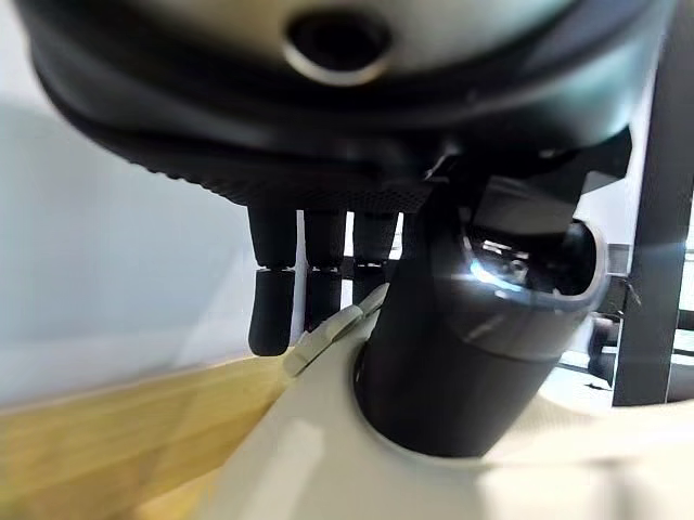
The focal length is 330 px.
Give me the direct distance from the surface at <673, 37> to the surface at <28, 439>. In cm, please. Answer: 38.5
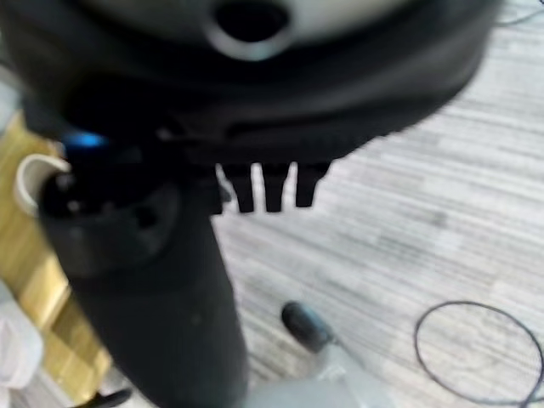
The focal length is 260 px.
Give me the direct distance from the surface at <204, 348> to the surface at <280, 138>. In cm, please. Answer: 5.4
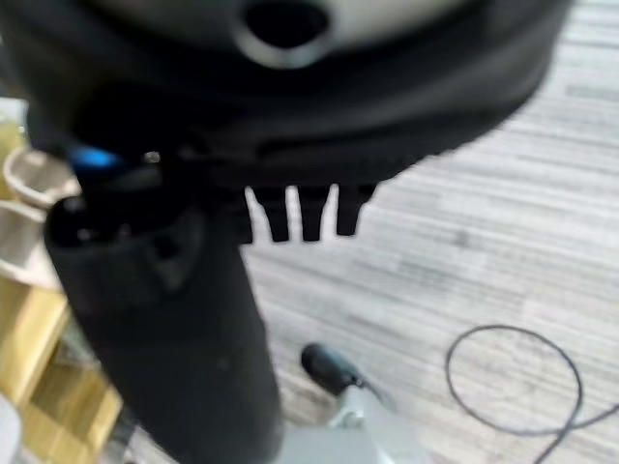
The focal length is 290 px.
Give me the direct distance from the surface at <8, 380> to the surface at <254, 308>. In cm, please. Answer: 49.4
